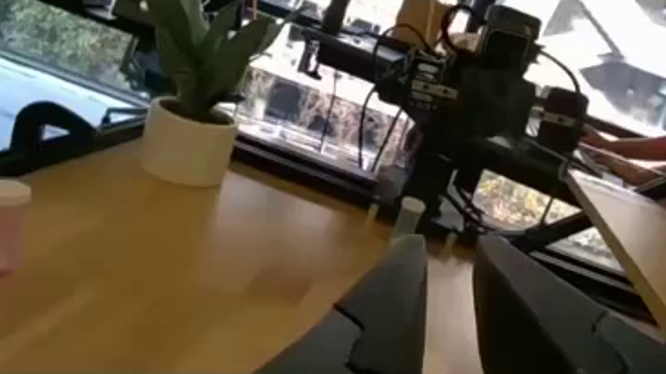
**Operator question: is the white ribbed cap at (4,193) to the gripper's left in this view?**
yes

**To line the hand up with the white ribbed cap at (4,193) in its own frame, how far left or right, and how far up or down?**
0.27 metres to the left; 0.09 metres down.

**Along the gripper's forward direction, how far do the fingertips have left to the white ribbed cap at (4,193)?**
About 0.26 metres.

